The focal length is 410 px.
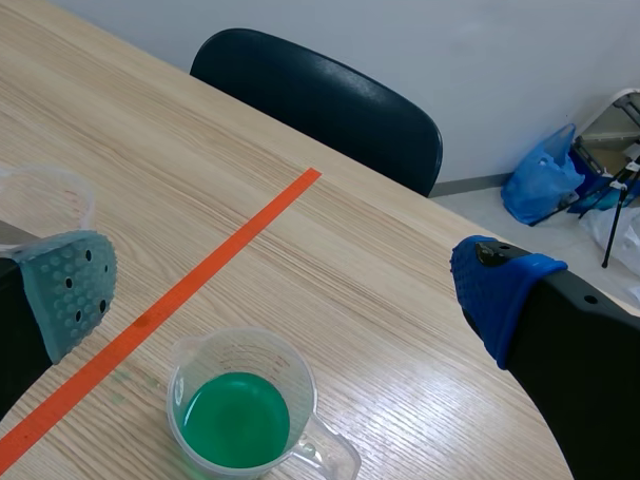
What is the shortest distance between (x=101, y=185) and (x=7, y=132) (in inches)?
5.74

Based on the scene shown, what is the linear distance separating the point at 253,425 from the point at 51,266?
0.261 metres

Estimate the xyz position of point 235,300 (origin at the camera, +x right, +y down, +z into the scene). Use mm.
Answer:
(-82, 59, 405)

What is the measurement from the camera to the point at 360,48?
1.074 m

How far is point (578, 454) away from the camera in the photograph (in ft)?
0.243

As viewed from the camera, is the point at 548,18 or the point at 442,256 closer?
the point at 442,256

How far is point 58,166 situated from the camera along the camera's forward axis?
1.550 ft

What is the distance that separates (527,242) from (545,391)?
73.29 inches

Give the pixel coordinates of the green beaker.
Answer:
(243,416)

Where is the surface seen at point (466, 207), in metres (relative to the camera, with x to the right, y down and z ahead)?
(0.643, -0.144, 1.805)

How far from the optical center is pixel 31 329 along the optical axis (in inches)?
3.30

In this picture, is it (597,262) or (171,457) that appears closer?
(171,457)

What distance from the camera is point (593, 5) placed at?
49.77 inches

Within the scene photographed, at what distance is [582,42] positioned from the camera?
137.2cm

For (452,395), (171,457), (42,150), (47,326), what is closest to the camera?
(47,326)

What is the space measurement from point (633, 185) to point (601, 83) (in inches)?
16.61

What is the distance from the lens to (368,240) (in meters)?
0.501

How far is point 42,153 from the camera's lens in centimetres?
48.0
